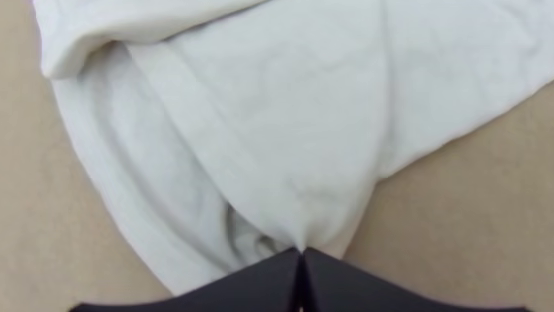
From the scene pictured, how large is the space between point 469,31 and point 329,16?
3.51 inches

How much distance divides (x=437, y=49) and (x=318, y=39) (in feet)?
0.23

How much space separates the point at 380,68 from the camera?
167 millimetres

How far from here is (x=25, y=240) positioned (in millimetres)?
159

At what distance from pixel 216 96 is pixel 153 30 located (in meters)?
0.06

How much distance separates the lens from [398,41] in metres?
0.18

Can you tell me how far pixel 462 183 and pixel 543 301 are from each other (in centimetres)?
8.7

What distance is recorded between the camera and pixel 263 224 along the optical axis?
0.460 ft

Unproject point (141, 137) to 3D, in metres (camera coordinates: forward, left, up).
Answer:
(0.165, 0.068, 0.010)

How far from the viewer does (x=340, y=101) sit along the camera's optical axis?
159 millimetres

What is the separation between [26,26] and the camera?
20.6cm

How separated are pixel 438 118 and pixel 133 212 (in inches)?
6.31

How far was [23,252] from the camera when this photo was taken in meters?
0.16

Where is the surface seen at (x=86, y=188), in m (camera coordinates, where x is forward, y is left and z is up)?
(0.166, 0.103, -0.017)

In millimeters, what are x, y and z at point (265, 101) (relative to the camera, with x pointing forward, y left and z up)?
(156, 5, 25)

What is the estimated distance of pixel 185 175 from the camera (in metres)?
0.15

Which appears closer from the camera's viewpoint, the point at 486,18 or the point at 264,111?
the point at 264,111

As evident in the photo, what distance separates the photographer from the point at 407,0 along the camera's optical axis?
18.3cm

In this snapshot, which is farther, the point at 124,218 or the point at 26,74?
the point at 26,74

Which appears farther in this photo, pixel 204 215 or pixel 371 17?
pixel 371 17

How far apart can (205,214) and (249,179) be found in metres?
0.02
